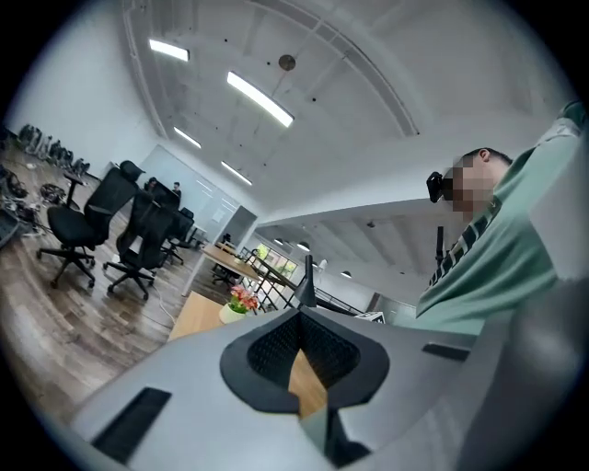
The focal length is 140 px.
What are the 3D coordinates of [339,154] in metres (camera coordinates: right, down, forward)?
(0.896, -1.813, 2.621)

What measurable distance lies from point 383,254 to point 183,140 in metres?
8.918

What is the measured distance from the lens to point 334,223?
4927 millimetres

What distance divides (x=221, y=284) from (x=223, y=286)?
100mm

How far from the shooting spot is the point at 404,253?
403.6cm

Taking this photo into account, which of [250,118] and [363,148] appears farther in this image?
[250,118]

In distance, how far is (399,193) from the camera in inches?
45.69

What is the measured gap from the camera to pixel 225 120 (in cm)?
308.1

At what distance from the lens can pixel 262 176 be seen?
498.9cm

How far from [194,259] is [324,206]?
11.462 ft

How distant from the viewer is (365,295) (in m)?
6.212

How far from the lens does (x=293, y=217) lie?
3068 mm

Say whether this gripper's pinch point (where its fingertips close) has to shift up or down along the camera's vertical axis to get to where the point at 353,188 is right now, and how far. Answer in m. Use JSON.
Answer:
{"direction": "up", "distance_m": 0.792}

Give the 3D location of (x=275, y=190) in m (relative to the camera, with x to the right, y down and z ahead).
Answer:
(-0.873, -1.974, 5.468)

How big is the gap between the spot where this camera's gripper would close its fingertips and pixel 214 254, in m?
2.174

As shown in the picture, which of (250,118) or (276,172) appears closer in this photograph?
(250,118)

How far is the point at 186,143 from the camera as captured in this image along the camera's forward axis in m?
3.811

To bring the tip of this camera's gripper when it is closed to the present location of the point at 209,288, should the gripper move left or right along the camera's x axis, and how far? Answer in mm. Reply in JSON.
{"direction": "left", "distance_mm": 1729}

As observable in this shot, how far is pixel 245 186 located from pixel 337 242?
4712mm

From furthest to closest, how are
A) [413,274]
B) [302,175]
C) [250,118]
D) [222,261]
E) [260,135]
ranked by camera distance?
1. [413,274]
2. [302,175]
3. [260,135]
4. [250,118]
5. [222,261]

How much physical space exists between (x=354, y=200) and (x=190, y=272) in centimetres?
325.0

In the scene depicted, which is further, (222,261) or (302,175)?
(302,175)

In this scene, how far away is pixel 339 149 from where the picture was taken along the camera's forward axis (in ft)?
8.247

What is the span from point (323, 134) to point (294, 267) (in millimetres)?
6772

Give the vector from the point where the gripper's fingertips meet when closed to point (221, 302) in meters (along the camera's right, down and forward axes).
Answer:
(-1.358, 1.078, 2.067)

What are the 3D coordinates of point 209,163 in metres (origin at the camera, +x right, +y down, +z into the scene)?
(-3.351, -2.906, 4.413)

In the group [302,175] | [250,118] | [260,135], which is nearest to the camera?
[250,118]
